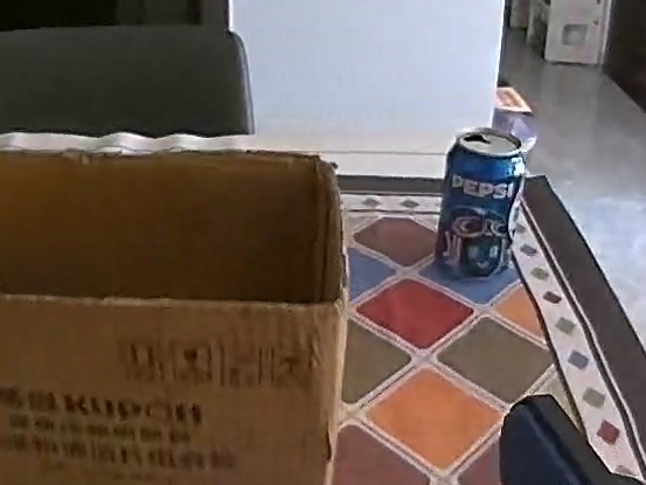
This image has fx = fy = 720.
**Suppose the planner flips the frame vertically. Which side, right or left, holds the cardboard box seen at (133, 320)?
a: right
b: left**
b

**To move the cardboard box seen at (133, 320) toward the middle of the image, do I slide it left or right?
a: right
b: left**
a

